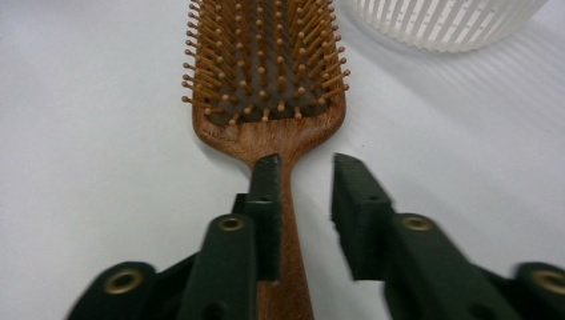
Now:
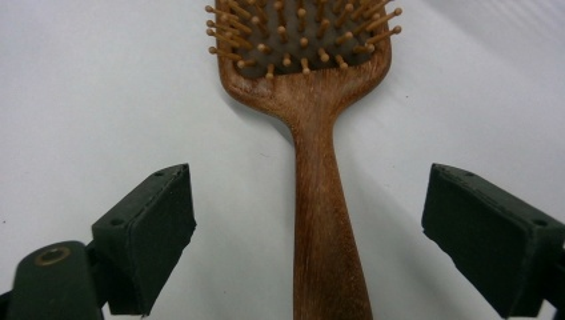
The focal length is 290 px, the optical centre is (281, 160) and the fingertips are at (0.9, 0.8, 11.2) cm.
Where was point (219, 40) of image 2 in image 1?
[194, 92]
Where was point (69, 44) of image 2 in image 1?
[64, 91]
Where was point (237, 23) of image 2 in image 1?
[209, 77]
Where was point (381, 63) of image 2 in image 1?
[336, 115]
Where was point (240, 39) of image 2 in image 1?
[211, 91]
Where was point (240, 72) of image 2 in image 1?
[210, 119]
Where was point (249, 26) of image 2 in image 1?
[219, 80]
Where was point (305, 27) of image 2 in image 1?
[268, 82]
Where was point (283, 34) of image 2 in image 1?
[245, 87]
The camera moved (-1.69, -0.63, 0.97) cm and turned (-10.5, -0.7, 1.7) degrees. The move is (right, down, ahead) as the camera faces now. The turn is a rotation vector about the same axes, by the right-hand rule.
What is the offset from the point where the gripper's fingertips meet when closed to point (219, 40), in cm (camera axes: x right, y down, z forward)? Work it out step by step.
Match in image 1: (194, 92)
Lens distortion: small
Corrected for the turn = (194, 92) rotated by (10.5, 0.7, -1.7) degrees = (190, 36)
Disparity in x = 190 − 219 = -29 px
Pixels from centre = 190 − 281 = -91 px
Depth = (focal length × move right − pixels from centre × move ahead) ÷ disparity = (290 × (-1.69) − (-91) × 0.97) ÷ (-29) = (-490.1 − (-88.27)) ÷ (-29) = -401.83 ÷ (-29) = 13.9 cm
Right of the camera = (x − centre x) × depth ÷ focal length = (219 − 281) × 13.9 ÷ 290 = -3.0 cm
Down from the camera = (y − centre y) × depth ÷ focal length = (40 − 160) × 13.9 ÷ 290 = -5.8 cm
From the fingertips = (right, down, depth) − fingertips = (-3.0, -5.8, 13.9) − (0.9, 0.8, 11.2) = (-3.9, -6.6, 2.7) cm
Between the fingers? no
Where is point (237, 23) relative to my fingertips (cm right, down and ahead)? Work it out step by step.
Match in image 1: (209, 77)
Lens distortion: small
Corrected for the turn = (209, 77) rotated by (10.5, 0.7, -1.7) degrees = (204, 18)
Disparity in x = 204 − 237 = -33 px
Pixels from centre = 204 − 281 = -77 px
Depth = (focal length × move right − pixels from centre × move ahead) ÷ disparity = (290 × (-1.69) − (-77) × 0.97) ÷ (-33) = (-490.1 − (-74.69)) ÷ (-33) = -415.41 ÷ (-33) = 12.6 cm
Right of the camera = (x − centre x) × depth ÷ focal length = (237 − 281) × 12.6 ÷ 290 = -1.9 cm
Down from the camera = (y − centre y) × depth ÷ focal length = (23 − 160) × 12.6 ÷ 290 = -6.0 cm
From the fingertips = (right, down, depth) − fingertips = (-1.9, -6.0, 12.6) − (0.9, 0.8, 11.2) = (-2.8, -6.8, 1.4) cm
Between the fingers? no
